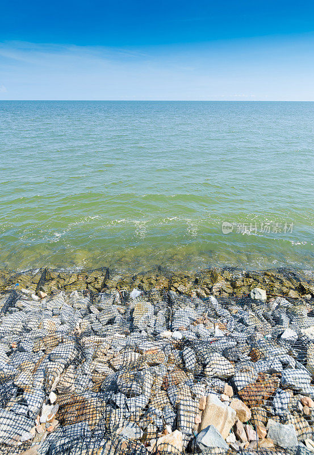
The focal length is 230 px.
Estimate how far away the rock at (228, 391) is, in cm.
431.2
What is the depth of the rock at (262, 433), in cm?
358.4
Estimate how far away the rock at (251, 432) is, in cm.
355.1
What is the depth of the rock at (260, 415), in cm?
381.4
